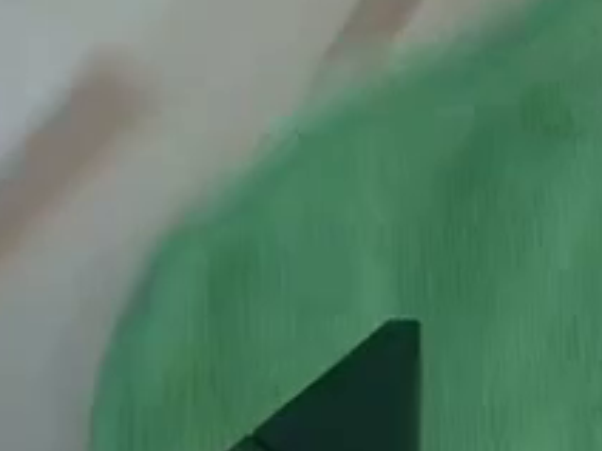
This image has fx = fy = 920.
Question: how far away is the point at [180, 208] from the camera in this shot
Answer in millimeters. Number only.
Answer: 172

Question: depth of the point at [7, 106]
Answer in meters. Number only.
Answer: 0.176

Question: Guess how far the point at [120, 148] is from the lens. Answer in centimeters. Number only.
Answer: 17.5

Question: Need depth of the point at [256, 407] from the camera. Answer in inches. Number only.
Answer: 6.3

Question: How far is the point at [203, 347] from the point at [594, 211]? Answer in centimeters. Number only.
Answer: 8.1

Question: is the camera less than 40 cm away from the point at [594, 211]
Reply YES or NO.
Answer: YES

